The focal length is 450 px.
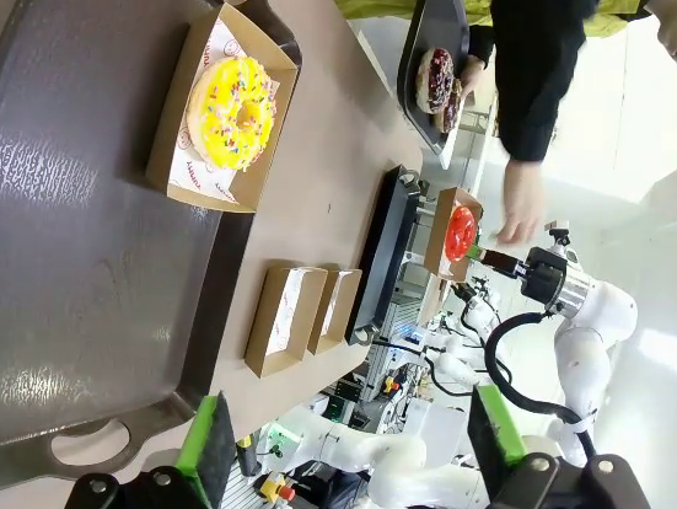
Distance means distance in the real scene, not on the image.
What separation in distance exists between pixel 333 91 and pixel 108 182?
364 millimetres

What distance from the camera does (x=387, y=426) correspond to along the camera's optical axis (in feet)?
8.759

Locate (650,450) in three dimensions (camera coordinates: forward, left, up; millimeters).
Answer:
(2358, -2188, -1383)

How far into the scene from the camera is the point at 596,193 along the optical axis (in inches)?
164.72

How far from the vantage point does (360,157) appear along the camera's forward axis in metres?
0.725

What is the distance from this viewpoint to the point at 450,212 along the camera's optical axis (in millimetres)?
650

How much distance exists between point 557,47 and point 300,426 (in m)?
0.985

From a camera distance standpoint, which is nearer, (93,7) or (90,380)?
(93,7)

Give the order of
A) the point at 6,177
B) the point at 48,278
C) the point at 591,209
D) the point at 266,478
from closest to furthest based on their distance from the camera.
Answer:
the point at 6,177 → the point at 48,278 → the point at 266,478 → the point at 591,209

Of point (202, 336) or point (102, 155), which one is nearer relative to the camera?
point (102, 155)

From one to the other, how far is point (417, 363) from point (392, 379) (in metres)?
0.218

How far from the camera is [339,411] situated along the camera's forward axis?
112.54 inches

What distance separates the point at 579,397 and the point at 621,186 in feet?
14.438

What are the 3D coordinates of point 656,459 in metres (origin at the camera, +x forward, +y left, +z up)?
(2.234, -2.154, -1.394)

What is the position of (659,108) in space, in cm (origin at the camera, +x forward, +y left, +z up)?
(382.4, -353.9, 161.6)

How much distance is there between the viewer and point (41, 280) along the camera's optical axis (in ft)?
0.787

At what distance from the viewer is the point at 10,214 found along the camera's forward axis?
8.19 inches

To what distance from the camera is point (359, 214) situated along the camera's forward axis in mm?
796

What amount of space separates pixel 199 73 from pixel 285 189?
0.765 ft

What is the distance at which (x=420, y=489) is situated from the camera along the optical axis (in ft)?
3.077

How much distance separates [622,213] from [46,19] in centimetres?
517.7

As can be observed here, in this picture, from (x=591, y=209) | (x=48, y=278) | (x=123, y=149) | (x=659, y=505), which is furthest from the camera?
(x=591, y=209)

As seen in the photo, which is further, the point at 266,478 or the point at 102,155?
the point at 266,478
